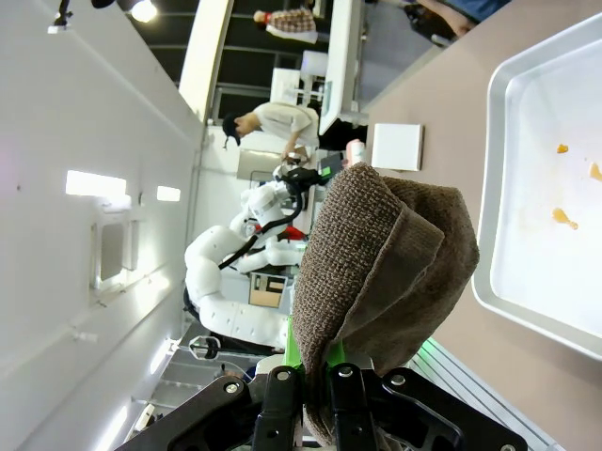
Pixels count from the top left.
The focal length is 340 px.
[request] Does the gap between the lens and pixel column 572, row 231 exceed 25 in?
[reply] no
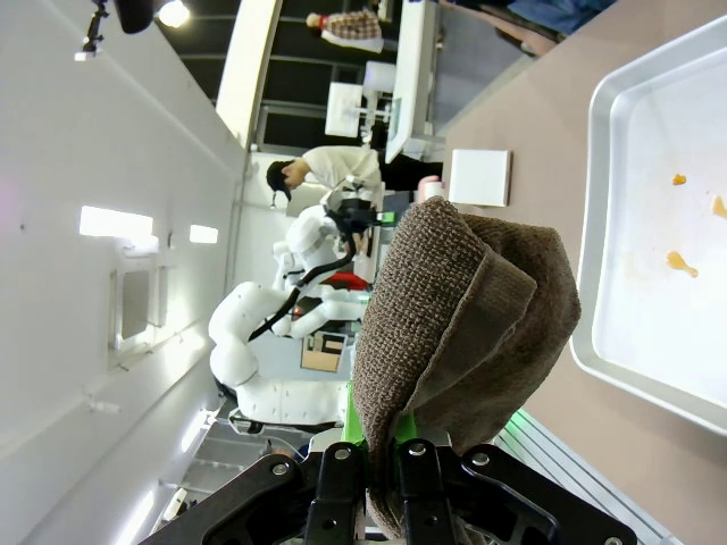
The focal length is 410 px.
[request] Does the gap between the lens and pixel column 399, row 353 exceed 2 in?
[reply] yes
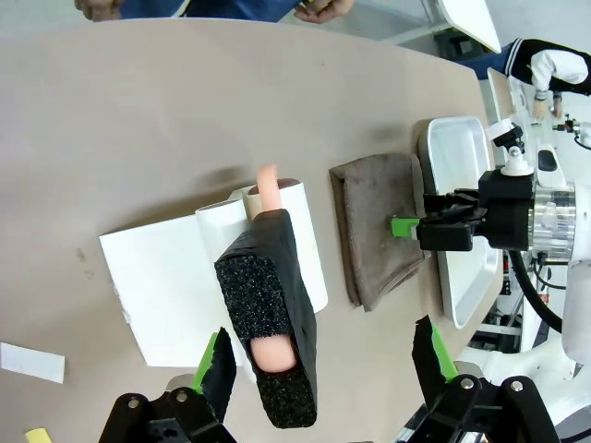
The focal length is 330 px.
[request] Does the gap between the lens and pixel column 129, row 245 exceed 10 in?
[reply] no
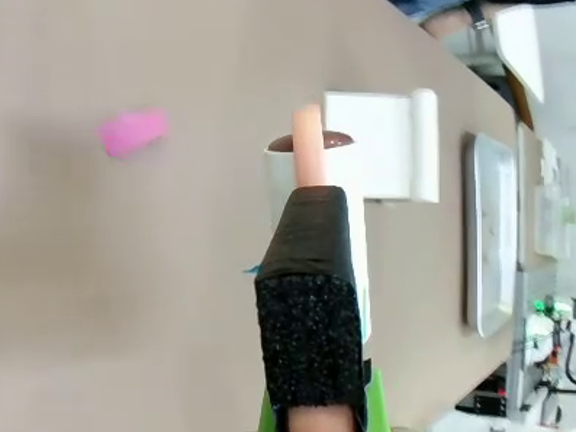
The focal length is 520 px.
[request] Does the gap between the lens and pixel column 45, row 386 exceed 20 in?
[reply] no
